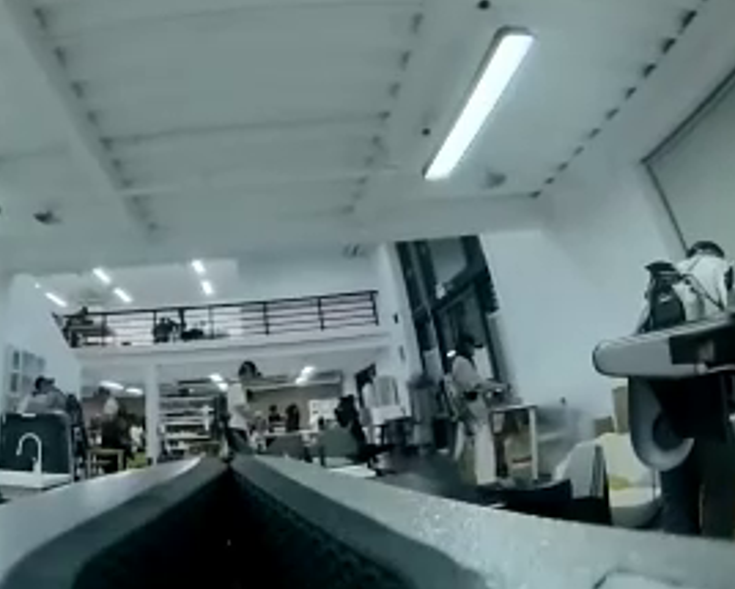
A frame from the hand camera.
Q1. Are the camera and the spot at pixel (440,34) separated by more than 1.1 meters?
A1. Yep.

Q2. Determine the distance from the spot at pixel (412,141) to the spot at pixel (245,352). Answer in m.
A2. The spot at pixel (245,352) lies at a distance from the spot at pixel (412,141) of about 2.82 meters.

Q3. For the log: distance between the spot at pixel (478,220) and the spot at pixel (349,102) in m?
A3. A straight line from the spot at pixel (478,220) to the spot at pixel (349,102) would be 2.18 meters long.

Q4. Between the spot at pixel (119,127) and the spot at pixel (478,220), which is nearer the lens?
A4. In this photo, of the spot at pixel (478,220) and the spot at pixel (119,127), the one closer to the camera is the spot at pixel (119,127).

Q5. Guess how far the spot at pixel (412,141) is from the lens. Answer in m.
A5. The camera is separated from the spot at pixel (412,141) by 2.95 meters.

Q6. What depth would a depth sensor at the camera report for the spot at pixel (245,352) in m?
A6. The spot at pixel (245,352) has a depth from the camera of 4.41 meters.

